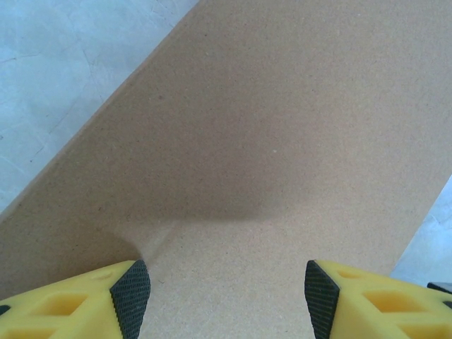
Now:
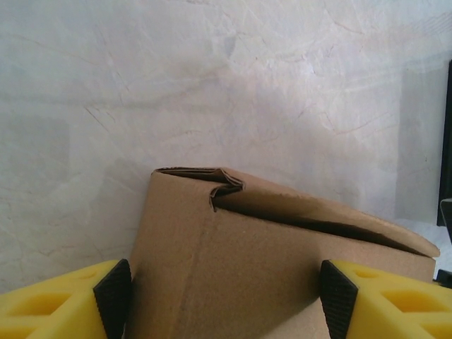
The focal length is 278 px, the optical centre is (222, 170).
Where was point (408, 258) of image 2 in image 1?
out of view
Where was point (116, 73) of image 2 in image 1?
out of view
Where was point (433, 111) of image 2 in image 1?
out of view
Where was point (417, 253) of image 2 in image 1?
out of view
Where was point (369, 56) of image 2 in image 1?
out of view
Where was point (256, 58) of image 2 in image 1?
out of view
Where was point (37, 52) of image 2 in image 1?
out of view
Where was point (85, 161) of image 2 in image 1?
out of view
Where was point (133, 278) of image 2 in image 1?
on the gripper
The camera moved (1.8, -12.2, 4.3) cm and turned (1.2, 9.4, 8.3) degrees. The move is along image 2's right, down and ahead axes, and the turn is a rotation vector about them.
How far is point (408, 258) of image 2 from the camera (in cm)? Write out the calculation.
Same point in image 1: out of view, so can't triangulate
Depth ≈ 13.7 cm
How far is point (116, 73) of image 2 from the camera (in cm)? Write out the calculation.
Same point in image 1: out of view, so can't triangulate
Depth ≈ 9.9 cm
